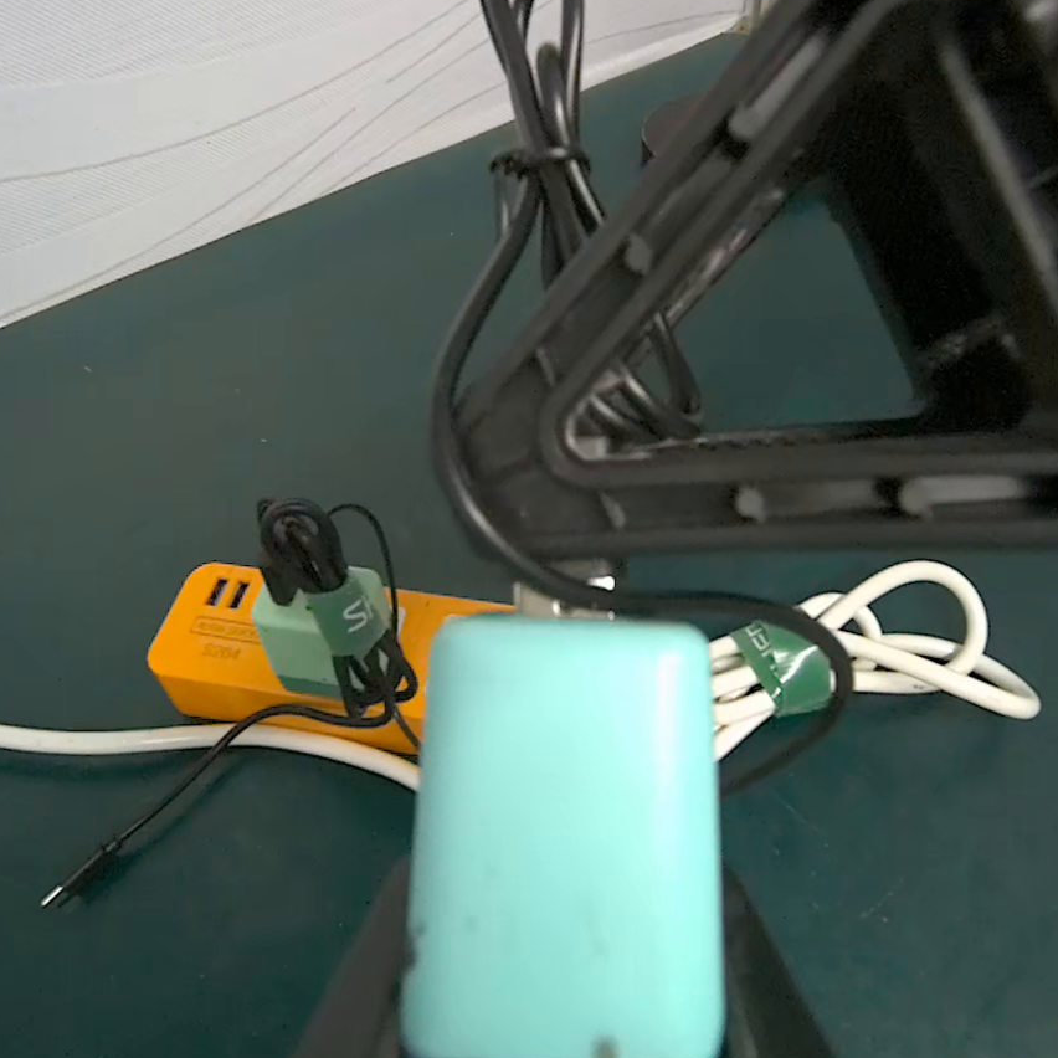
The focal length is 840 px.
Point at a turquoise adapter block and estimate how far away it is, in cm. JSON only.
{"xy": [565, 977], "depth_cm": 7.0}
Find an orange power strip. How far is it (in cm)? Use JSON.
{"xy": [210, 667], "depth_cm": 31.0}
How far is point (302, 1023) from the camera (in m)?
0.27
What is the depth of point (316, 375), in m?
0.46
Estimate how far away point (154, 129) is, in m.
0.49
